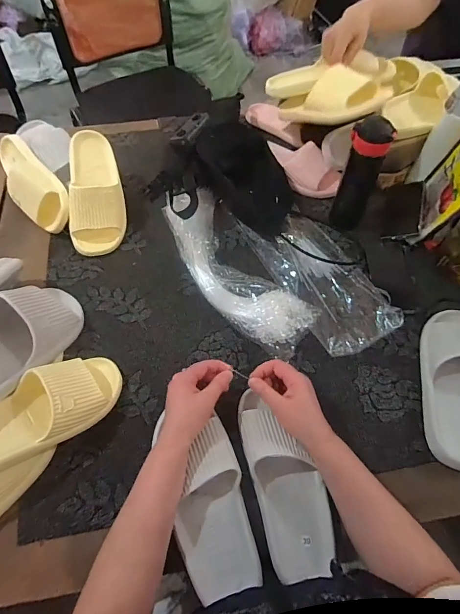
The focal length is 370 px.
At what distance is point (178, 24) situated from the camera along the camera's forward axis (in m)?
1.682

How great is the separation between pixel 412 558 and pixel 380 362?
280 millimetres

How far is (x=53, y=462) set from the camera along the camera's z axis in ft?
1.731

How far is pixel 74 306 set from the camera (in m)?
0.641

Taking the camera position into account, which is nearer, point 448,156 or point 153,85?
point 448,156

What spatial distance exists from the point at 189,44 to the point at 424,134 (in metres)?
1.475

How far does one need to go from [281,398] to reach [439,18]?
3.842 ft

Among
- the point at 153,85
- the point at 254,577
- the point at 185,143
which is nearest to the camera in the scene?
the point at 254,577

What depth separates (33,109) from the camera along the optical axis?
2341mm

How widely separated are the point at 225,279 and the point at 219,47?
1.768 meters

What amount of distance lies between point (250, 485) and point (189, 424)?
12.8 cm

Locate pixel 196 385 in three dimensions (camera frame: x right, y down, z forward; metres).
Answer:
(-0.045, 0.106, 0.502)

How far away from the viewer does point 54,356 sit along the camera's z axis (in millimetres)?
568

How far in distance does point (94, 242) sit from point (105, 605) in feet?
1.861

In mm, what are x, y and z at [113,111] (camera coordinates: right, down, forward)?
(-474, -795, 1508)

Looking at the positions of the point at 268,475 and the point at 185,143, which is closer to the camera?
the point at 268,475

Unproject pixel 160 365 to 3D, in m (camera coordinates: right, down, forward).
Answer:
(-0.116, 0.096, 0.615)

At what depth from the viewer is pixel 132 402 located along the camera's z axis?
1.875 feet

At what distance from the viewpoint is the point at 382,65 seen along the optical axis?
77.5 centimetres

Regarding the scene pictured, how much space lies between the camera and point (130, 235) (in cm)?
76.9

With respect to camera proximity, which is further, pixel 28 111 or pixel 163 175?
pixel 28 111

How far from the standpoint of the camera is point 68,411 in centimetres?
49.3

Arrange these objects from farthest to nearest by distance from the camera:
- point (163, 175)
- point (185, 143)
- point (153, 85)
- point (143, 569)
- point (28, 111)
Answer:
1. point (28, 111)
2. point (153, 85)
3. point (163, 175)
4. point (185, 143)
5. point (143, 569)
